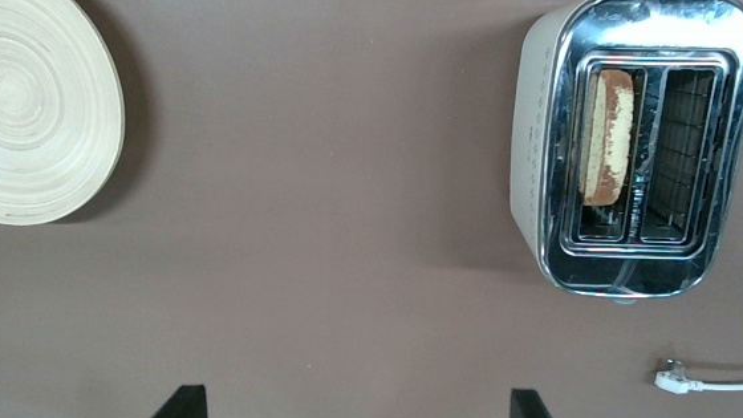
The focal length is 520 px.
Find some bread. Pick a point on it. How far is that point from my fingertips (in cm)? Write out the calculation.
Where the fingertips would meet: at (363, 399), depth ~ 16.4 cm
Bread: at (608, 128), depth ~ 37.0 cm
Ahead = object depth - fingertip depth = 37.0 - 16.4 = 20.6 cm
Right of the fingertips ~ 16.3 cm
Down from the fingertips ~ -12.1 cm
Straight-line distance = sqrt(ahead**2 + right**2 + down**2) = sqrt(20.6**2 + 16.3**2 + (-12.1)**2) = 28.9 cm
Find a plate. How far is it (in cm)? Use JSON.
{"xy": [47, 117], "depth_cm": 57.9}
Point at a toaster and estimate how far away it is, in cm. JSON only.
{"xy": [637, 77], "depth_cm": 40.4}
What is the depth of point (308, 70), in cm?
57.6
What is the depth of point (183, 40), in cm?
57.3
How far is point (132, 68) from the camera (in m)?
0.58
